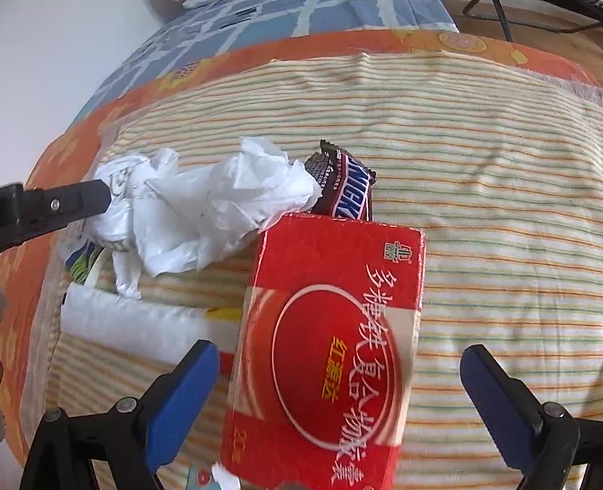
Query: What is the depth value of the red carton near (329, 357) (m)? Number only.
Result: 0.120
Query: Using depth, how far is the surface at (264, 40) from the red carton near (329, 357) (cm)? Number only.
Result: 50.5
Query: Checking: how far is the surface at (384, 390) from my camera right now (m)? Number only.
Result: 0.110
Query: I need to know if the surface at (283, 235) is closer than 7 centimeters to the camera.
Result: No
